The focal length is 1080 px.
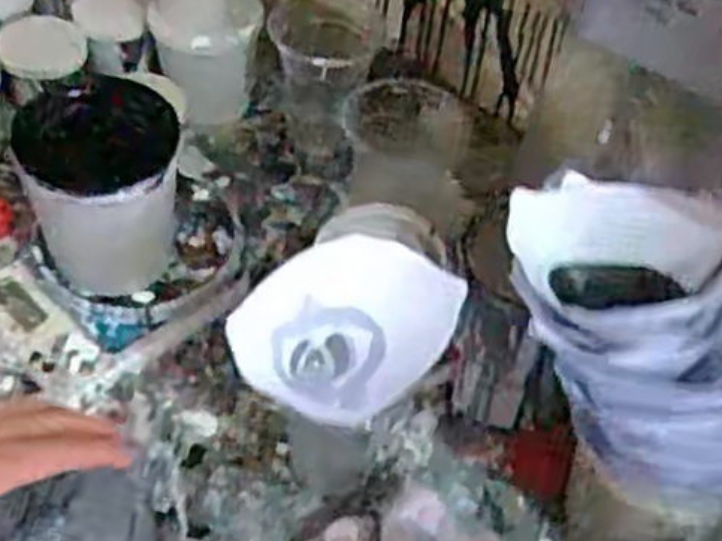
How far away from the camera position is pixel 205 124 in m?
0.878

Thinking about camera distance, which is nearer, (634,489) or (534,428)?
(634,489)

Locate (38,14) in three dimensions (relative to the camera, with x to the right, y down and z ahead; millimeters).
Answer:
(-260, -206, 867)

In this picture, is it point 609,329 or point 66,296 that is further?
point 66,296

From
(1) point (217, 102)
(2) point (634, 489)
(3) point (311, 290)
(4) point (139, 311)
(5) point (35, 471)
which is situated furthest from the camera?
(1) point (217, 102)

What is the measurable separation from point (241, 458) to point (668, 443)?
302 mm

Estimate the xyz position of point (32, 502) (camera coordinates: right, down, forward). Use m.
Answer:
(-0.169, 0.120, 0.550)

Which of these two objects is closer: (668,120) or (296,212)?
(668,120)

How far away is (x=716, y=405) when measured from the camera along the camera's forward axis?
558mm

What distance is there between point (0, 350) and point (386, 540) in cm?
31.7

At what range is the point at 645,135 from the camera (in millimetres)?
603

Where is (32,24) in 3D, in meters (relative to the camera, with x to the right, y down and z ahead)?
(-0.261, -0.195, 0.854)

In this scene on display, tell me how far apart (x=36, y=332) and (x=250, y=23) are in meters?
0.284

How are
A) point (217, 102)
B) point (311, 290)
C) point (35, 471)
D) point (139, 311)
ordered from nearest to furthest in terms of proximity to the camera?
1. point (35, 471)
2. point (311, 290)
3. point (139, 311)
4. point (217, 102)

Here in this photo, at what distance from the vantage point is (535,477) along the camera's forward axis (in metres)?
0.709

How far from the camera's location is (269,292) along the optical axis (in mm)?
594

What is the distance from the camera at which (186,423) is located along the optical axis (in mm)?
738

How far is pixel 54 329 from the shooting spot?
74.8 cm

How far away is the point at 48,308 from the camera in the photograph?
2.468 feet

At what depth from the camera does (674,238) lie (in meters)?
0.611

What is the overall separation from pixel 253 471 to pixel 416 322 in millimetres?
163

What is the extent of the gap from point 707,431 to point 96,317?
0.412 metres

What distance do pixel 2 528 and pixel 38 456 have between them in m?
0.043
